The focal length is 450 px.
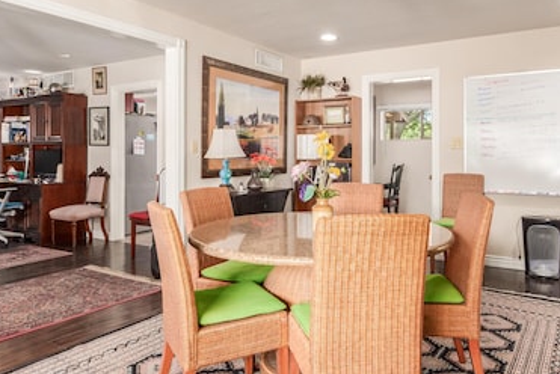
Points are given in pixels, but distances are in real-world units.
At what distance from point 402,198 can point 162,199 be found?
3532 mm

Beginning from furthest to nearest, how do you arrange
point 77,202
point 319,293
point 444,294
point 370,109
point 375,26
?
point 77,202
point 370,109
point 375,26
point 444,294
point 319,293

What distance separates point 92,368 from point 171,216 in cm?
131

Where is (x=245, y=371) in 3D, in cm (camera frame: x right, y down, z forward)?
(-18, 96, 248)

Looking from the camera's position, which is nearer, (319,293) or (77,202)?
(319,293)

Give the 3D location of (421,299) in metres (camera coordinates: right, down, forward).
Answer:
(0.51, 0.40, 1.63)

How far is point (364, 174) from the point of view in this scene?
5.35 meters

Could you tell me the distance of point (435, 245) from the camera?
2010 millimetres

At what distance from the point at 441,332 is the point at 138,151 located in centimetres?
509

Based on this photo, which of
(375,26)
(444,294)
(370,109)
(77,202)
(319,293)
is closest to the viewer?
(319,293)

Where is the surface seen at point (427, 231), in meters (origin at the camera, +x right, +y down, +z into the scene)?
(0.51, 0.15, 1.54)

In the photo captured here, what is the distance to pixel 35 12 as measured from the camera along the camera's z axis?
9.98 ft

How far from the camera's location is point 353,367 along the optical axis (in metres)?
1.63

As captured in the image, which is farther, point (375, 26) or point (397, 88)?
point (397, 88)

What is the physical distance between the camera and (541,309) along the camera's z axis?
3304 mm

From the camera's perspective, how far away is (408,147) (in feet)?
22.0

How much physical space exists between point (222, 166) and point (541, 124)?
3172 millimetres

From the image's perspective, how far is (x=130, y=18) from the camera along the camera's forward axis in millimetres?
3542

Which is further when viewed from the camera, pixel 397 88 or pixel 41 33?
pixel 397 88

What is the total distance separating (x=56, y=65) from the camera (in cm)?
624

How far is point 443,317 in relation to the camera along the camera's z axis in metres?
2.13

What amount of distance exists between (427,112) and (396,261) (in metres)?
5.70

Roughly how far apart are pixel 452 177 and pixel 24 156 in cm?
605
